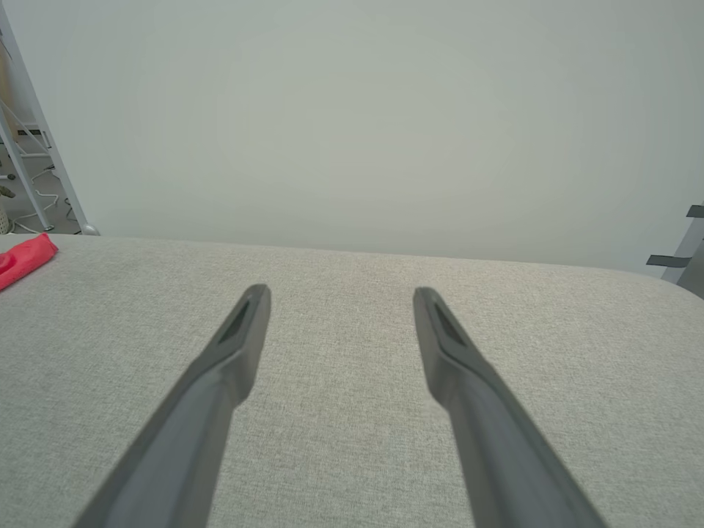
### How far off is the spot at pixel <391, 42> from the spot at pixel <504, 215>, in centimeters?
32.3

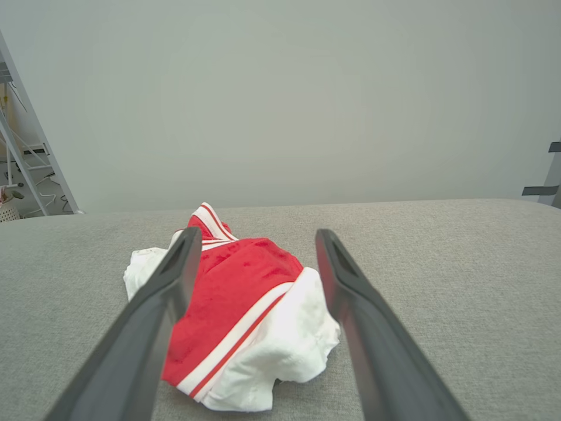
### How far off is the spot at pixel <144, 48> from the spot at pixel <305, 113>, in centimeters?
36.7

